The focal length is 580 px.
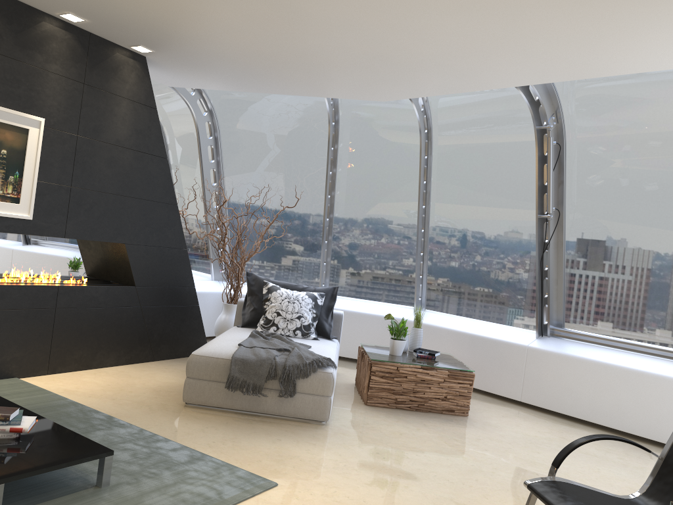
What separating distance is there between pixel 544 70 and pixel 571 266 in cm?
237

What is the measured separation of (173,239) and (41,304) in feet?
4.87

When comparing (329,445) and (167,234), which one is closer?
(329,445)

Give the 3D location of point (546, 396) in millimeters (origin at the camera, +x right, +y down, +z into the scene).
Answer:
(2083, 1425, 5782)

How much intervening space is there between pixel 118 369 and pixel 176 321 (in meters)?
0.87

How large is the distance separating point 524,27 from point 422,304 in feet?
14.2

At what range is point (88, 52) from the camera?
4.89 metres

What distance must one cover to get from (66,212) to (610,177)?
4948mm

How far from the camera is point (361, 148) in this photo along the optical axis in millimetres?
7157

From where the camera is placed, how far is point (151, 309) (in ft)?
19.0

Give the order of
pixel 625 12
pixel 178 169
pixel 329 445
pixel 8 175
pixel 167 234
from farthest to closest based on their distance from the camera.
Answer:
pixel 178 169 → pixel 167 234 → pixel 8 175 → pixel 329 445 → pixel 625 12

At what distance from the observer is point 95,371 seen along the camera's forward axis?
5226 mm

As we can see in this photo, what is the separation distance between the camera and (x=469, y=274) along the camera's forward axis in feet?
22.7

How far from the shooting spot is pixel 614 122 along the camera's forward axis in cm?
542

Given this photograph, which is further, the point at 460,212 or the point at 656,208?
the point at 460,212

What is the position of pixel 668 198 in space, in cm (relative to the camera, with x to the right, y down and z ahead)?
(300, -49, 526)

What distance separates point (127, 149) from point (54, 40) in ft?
3.53

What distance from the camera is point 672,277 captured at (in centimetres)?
537

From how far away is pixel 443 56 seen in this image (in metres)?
4.39

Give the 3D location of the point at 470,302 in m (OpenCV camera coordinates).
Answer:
(1.60, 0.60, 6.99)

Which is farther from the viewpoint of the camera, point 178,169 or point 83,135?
point 178,169

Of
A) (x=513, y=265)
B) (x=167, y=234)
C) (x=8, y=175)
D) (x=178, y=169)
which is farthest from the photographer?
(x=178, y=169)

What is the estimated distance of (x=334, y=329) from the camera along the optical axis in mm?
6269
